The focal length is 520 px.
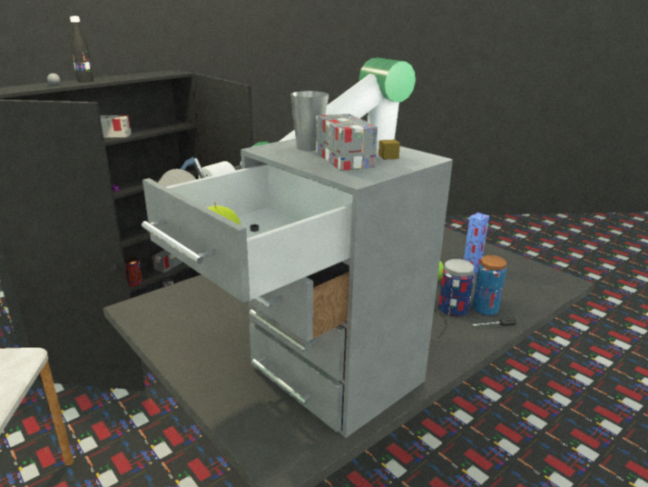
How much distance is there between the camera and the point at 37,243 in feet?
6.019

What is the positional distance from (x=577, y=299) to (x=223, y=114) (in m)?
1.488

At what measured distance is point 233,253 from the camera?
27.70 inches

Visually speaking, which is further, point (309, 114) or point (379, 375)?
point (379, 375)

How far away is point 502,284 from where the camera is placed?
1.377 metres

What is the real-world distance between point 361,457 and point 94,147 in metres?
1.373

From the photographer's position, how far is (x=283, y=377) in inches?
43.13

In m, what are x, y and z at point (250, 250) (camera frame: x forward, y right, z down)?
(0.704, -0.100, 0.009)

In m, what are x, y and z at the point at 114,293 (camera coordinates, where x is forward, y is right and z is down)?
(1.897, -0.770, 0.185)

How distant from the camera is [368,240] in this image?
852mm

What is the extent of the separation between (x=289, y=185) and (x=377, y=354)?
36.1cm

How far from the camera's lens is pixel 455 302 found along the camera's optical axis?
1380 millimetres

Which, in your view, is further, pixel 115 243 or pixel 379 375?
pixel 115 243

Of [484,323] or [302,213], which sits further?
[484,323]

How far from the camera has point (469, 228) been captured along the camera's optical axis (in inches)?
62.25

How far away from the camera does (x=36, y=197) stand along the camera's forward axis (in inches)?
69.17

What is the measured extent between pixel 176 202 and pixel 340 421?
1.723 ft
